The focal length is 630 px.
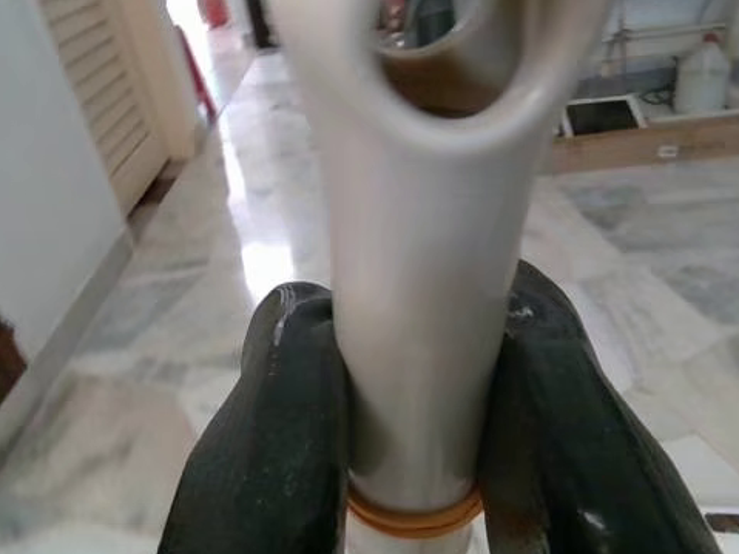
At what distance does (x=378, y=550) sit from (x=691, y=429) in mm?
1058

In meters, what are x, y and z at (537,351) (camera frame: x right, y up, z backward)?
(0.020, -0.009, -0.076)

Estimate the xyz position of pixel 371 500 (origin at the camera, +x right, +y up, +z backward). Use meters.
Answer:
(0.000, -0.031, -0.087)

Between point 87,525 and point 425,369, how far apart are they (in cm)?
110.1

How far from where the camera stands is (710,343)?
115.0 cm

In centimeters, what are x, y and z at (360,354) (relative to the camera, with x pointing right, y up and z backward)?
(-0.1, -0.9, -7.3)

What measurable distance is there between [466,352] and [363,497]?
0.096 ft

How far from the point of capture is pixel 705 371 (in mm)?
1097

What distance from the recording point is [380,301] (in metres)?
0.067

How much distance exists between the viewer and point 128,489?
1.047m

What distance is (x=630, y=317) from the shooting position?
1242 millimetres

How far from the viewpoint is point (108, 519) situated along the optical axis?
1.003 metres

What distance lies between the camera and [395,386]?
0.074m

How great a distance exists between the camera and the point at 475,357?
7.4cm

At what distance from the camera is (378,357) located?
0.236ft

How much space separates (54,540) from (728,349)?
118.0cm
